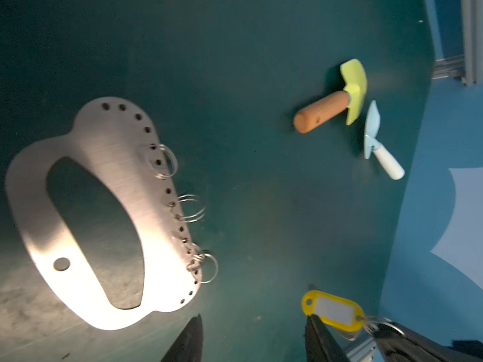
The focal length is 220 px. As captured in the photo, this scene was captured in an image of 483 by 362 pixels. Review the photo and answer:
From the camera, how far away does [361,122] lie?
0.34 meters

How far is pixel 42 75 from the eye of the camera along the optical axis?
117 mm

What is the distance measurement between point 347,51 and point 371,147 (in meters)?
0.15

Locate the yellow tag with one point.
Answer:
(334, 310)

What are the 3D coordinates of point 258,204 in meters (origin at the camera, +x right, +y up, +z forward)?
(0.018, -0.023, 0.220)

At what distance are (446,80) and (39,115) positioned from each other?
2.720ft

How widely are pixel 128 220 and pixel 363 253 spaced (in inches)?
17.24

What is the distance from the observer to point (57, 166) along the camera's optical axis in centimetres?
12.3

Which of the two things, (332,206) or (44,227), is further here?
(332,206)

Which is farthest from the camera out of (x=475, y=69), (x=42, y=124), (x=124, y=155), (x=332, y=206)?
(x=475, y=69)

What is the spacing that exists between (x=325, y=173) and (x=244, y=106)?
0.515 feet

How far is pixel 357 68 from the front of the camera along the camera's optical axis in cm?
30.3

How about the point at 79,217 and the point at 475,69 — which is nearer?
the point at 79,217

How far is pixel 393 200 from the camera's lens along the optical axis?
50.8 cm

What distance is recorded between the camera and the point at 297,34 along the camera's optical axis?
8.98 inches

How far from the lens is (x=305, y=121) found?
227 mm

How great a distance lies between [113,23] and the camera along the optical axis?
13.3 centimetres

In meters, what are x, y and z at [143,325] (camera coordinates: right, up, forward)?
(-0.072, -0.100, 0.159)
